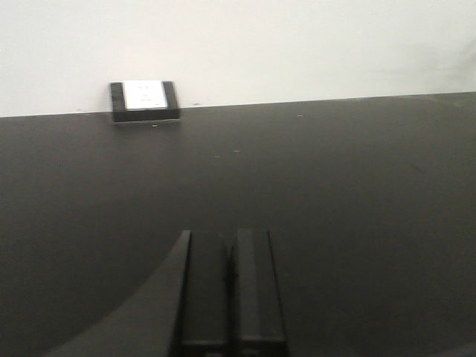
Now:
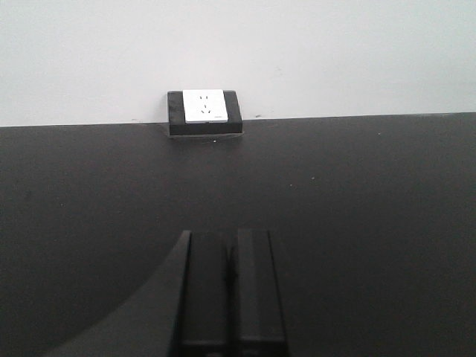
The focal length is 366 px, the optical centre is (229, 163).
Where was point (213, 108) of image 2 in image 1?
[152, 97]
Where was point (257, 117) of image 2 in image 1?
[195, 105]
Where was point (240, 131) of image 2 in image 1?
[179, 116]
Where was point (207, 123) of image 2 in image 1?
[147, 110]
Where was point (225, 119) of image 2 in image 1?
[164, 106]
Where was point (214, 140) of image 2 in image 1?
[155, 126]
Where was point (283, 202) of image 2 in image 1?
[210, 169]
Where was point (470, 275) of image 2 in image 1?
[346, 210]
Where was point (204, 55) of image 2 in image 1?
[142, 49]
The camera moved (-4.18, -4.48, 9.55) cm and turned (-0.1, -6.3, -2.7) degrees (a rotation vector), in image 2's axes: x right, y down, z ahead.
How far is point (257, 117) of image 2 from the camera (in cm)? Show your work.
Match in image 1: (195, 105)
Lens distortion: small
Without the rotation = (195, 105) rotated by (0.1, 6.3, 2.7) degrees = (238, 104)
Shift in x = 238 - 257 = -19 px
Pixels from centre = 238 - 229 = 9 px
Depth = (focal length * move right - pixels from centre * move ahead) / shift = (366 * (-4.18) - 9 * 9.55) / (-19) = (-1529.88 - 85.95) / (-19) = -1615.83 / (-19) = 85.0 cm
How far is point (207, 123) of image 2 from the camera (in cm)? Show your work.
Match in image 1: (147, 110)
Lens distortion: small
Without the rotation = (147, 110) rotated by (0.1, 6.3, 2.7) degrees = (191, 107)
Shift in x = 191 - 207 = -16 px
Pixels from centre = 191 - 229 = -38 px
Depth = (focal length * move right - pixels from centre * move ahead) / shift = (366 * (-4.18) - (-38) * 9.55) / (-16) = (-1529.88 - (-362.9)) / (-16) = -1166.98 / (-16) = 72.9 cm
